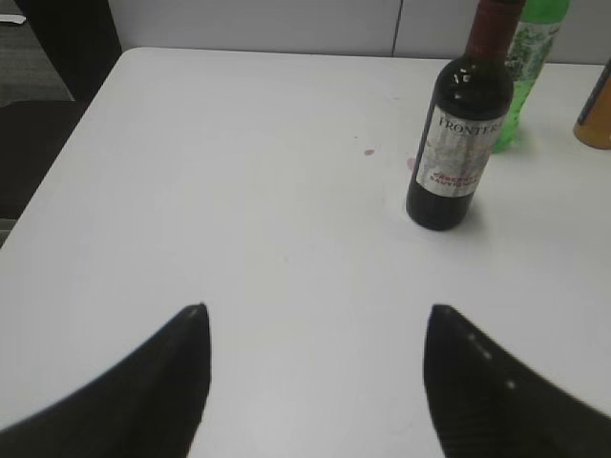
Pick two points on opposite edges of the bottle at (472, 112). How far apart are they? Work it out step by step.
Real size ≈ 5.5 cm
Opposite edges: (432, 99), (502, 122)
Size in the image = √((502 - 432)² + (122 - 99)²) = 74 px
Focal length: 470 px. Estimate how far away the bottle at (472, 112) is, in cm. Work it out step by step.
Depth = focal length × real size / size in the image = 470 × 5.5 / 74 = 34.9 cm
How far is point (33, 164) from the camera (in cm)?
75.3
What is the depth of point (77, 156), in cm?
52.4
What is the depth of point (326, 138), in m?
0.56
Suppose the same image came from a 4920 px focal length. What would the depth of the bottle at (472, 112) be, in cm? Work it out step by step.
Depth = focal length × real size / size in the image = 4920 × 5.5 / 74 = 365.7 cm
